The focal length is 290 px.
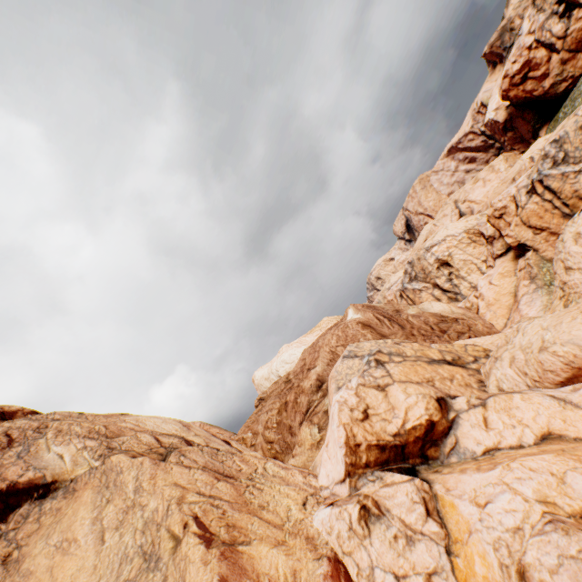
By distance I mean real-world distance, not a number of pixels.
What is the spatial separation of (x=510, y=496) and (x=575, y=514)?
48.8 inches

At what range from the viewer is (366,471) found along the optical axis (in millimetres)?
10992

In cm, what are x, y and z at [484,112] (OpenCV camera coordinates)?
(4760, -4402, 7169)

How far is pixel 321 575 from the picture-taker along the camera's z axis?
8.30m

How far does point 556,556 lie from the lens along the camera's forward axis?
6.16 m

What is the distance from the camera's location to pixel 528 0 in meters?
56.6

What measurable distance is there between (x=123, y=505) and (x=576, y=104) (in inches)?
2800

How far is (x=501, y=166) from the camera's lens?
174 ft

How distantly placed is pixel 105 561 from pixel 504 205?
37.9 m

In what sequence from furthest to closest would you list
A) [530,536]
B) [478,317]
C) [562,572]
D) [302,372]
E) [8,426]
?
[478,317], [302,372], [8,426], [530,536], [562,572]

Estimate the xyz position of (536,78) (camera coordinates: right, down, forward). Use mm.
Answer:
(43930, -37921, 51969)

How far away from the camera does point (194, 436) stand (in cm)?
1772

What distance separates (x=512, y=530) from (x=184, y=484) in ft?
33.3

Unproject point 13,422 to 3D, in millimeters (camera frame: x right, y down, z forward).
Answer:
(-13522, 6396, 14164)

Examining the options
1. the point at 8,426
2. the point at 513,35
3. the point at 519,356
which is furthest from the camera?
the point at 513,35

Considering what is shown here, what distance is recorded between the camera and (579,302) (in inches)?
446

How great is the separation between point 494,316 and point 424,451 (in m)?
23.7

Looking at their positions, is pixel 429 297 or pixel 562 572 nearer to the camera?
pixel 562 572

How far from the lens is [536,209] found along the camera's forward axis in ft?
83.5

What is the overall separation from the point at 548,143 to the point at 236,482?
34173 mm

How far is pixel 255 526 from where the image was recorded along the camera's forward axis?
380 inches

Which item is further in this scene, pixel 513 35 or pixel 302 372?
pixel 513 35

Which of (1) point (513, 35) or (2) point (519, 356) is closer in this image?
(2) point (519, 356)
